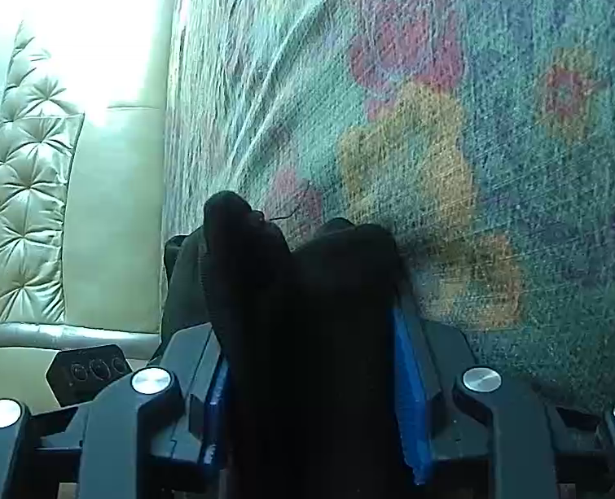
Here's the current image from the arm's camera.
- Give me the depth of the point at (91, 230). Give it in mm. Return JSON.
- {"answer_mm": 1272}
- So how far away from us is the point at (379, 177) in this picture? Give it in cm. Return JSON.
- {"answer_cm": 14.2}
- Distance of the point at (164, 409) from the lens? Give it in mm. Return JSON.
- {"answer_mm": 80}
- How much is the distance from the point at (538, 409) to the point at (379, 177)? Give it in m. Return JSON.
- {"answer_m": 0.086}
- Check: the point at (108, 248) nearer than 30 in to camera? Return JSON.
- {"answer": false}
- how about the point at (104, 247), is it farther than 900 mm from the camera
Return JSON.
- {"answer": true}
